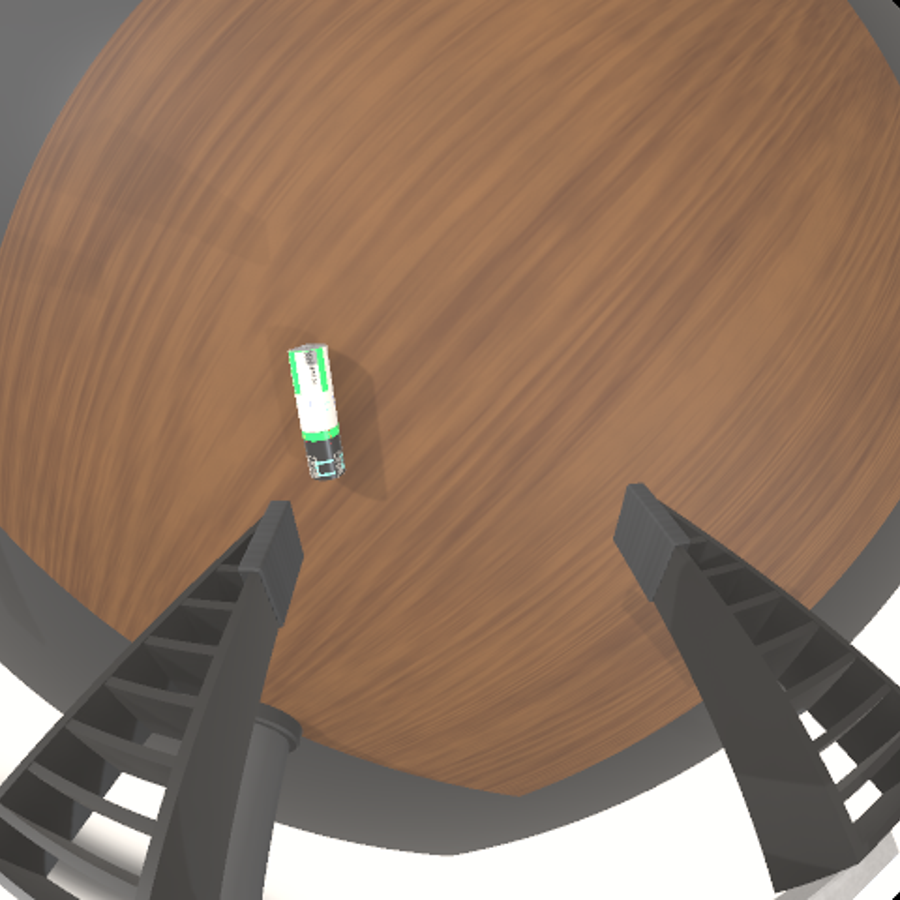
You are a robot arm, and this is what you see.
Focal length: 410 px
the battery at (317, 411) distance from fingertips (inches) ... 4.4
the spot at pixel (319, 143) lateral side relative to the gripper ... left
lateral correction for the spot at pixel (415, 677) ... left
